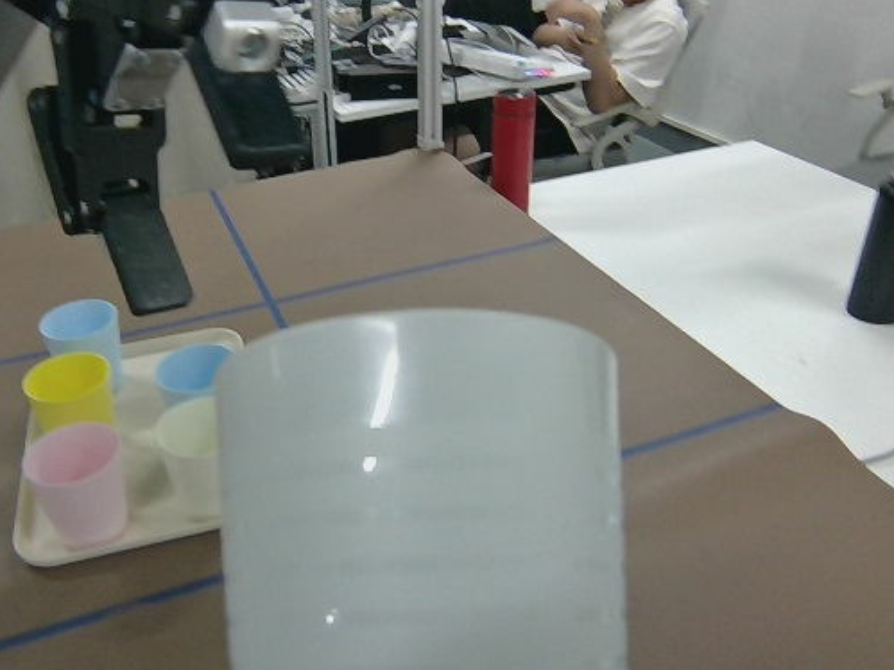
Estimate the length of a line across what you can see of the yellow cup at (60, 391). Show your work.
Actual size ≈ 7.6 cm
Edge pixels: (28, 395), (110, 387)
Size in the image = sqrt((110 - 28)^2 + (395 - 387)^2) = 82 px
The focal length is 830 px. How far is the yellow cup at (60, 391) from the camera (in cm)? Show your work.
Distance from the camera = focal length * actual size / size in the image = 830 * 7.6 / 82 = 76.9 cm
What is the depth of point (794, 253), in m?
1.243
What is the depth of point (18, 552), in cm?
67.1
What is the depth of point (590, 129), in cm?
243.4
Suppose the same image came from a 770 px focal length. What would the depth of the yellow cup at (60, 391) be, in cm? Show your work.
Distance from the camera = focal length * actual size / size in the image = 770 * 7.6 / 82 = 71.4 cm
